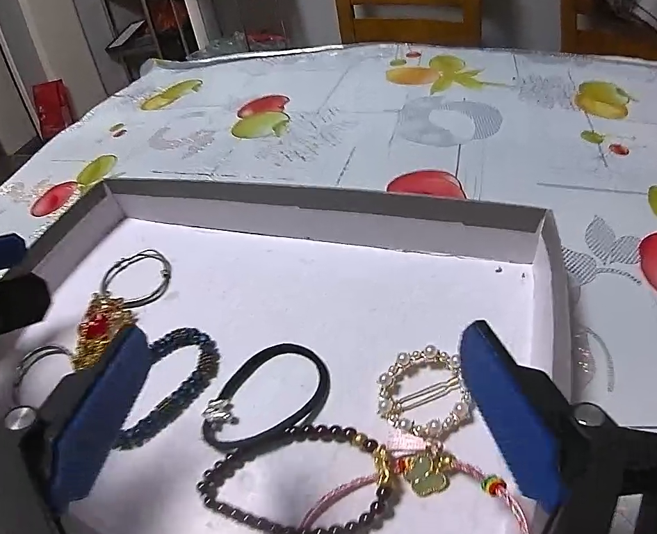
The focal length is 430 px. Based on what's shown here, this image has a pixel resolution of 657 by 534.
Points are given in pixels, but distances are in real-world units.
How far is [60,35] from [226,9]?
1298 mm

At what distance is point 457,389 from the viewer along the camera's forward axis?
170mm

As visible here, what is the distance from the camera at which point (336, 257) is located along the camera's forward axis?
0.235 meters

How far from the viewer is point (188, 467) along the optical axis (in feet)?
0.528

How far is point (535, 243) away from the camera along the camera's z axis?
196 mm

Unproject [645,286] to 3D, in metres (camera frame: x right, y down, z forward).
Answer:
(0.171, 0.016, 0.185)

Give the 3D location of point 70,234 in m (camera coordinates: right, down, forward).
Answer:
(-0.180, -0.019, 0.261)

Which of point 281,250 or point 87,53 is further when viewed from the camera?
point 87,53

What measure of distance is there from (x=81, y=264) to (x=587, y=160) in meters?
0.373

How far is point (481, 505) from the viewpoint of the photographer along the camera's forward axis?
13.3 cm

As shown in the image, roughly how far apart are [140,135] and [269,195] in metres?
0.263

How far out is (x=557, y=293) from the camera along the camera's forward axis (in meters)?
0.158

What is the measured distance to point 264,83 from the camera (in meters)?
0.451

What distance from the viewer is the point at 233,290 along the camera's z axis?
9.08 inches

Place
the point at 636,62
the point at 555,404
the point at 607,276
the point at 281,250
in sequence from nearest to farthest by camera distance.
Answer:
the point at 555,404
the point at 607,276
the point at 281,250
the point at 636,62

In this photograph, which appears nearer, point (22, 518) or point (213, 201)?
point (22, 518)

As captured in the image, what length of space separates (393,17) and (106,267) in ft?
3.532

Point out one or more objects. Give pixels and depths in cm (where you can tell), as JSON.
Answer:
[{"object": "pearl clip", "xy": [423, 390], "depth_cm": 17.2}, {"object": "dark beaded bracelet", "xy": [305, 484]}, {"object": "shallow white tray", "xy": [326, 213], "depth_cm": 23.0}]
